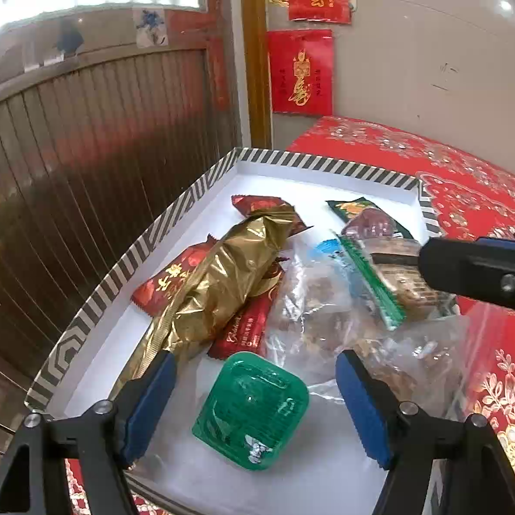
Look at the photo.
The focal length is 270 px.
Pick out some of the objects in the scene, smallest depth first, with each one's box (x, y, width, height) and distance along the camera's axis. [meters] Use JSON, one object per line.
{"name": "green snack package", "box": [336, 236, 70, 94], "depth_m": 0.102}
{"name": "clear plastic snack bag", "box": [353, 316, 115, 101], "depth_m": 0.102}
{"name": "green plastic container", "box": [192, 352, 117, 118], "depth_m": 0.109}
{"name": "clear plastic snack bag", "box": [263, 249, 108, 137], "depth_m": 0.129}
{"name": "gold foil package", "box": [111, 204, 186, 193], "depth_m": 0.149}
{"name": "red snack packet", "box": [207, 261, 77, 99], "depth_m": 0.159}
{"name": "red snack packet", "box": [131, 235, 86, 82], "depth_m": 0.172}
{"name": "red snack packet", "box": [231, 195, 78, 41], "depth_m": 0.228}
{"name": "green snack package", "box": [327, 197, 87, 43], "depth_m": 0.236}

